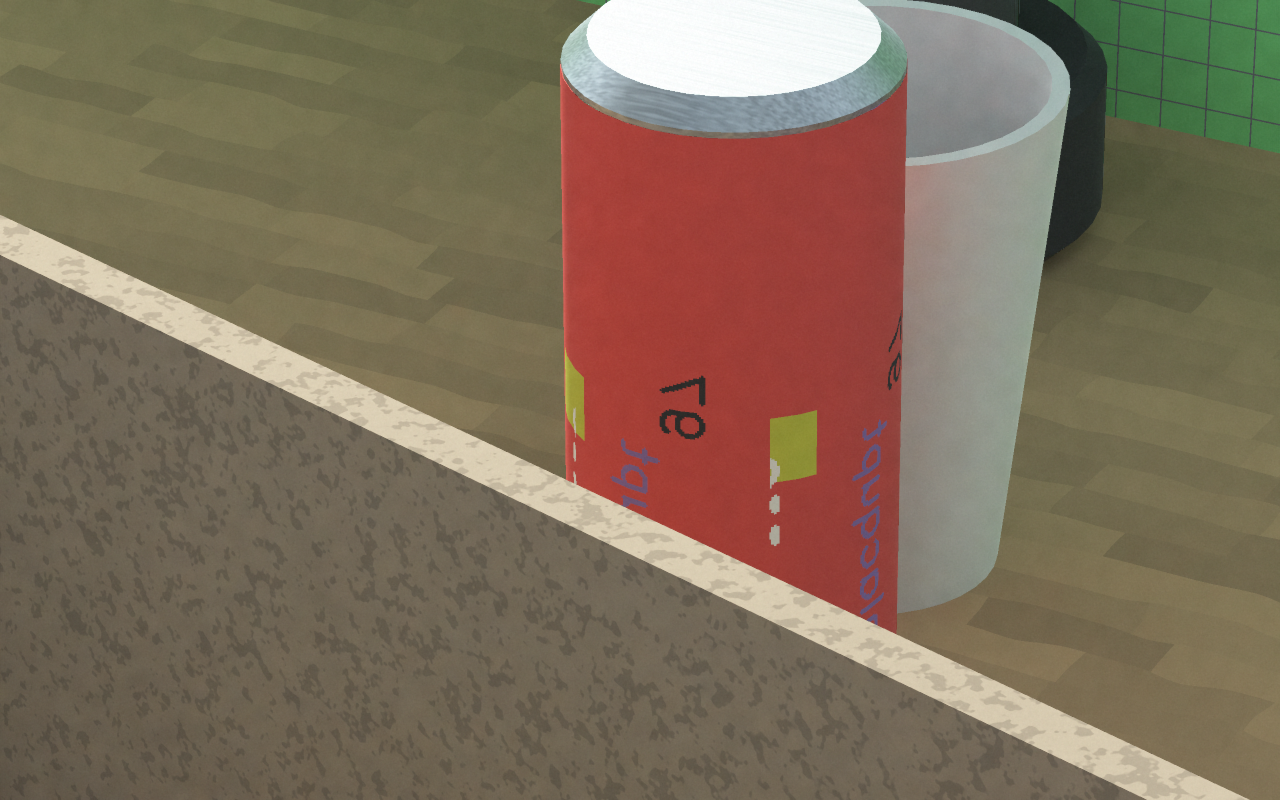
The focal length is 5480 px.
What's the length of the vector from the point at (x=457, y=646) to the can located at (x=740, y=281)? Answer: about 18.5 centimetres
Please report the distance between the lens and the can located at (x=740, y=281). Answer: about 82.6 centimetres
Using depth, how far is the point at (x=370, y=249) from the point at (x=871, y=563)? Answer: about 22.9 centimetres
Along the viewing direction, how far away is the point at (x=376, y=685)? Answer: about 66.5 centimetres
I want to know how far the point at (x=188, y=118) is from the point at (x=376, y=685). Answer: about 46.6 centimetres
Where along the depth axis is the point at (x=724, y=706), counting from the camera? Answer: about 61.9 centimetres
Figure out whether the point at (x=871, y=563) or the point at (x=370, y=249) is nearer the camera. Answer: the point at (x=871, y=563)
